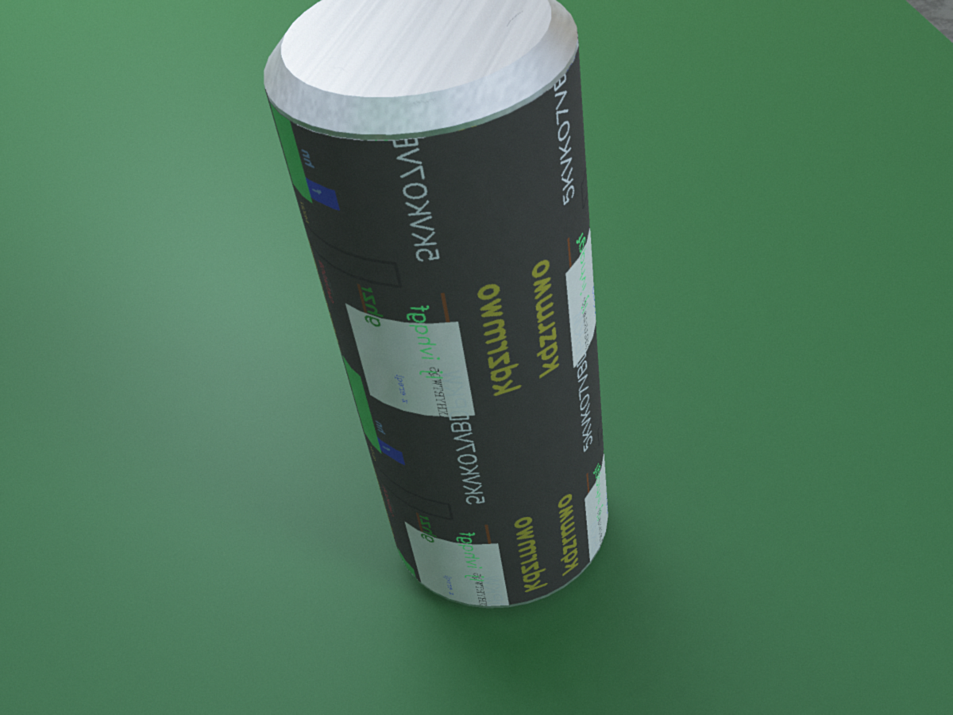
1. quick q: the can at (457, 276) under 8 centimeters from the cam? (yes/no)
no
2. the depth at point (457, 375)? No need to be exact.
around 19 centimeters
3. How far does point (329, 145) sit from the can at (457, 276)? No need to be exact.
around 3 centimeters
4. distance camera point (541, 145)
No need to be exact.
around 17 centimeters
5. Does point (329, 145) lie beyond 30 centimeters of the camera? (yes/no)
no
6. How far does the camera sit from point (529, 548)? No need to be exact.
around 23 centimeters
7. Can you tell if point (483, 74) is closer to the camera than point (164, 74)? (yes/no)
yes
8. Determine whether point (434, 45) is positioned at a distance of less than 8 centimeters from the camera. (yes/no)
no
